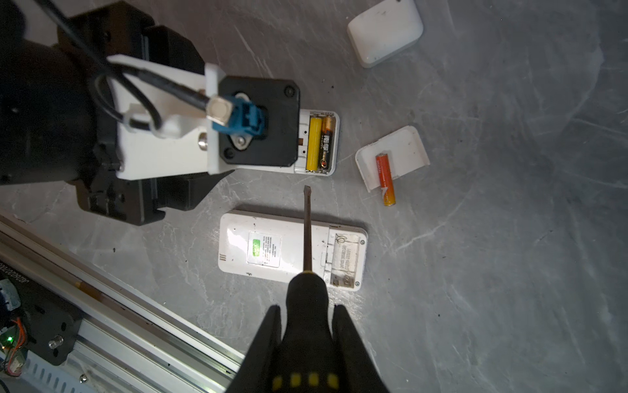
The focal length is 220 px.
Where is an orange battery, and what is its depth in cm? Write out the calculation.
Pixel: (382, 157)
Opposite edges: (381, 153), (390, 205)
Span in the image = sqrt((390 - 381)^2 + (205 - 153)^2) = 53 px
True span: about 4.3 cm
Distance from the camera = focal length * true span / span in the image = 220 * 4.3 / 53 = 17.8 cm
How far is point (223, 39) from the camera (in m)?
0.208
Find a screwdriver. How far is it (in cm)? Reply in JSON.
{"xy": [306, 361], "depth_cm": 6.4}
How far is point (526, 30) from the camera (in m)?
0.178
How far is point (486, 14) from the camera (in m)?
0.180
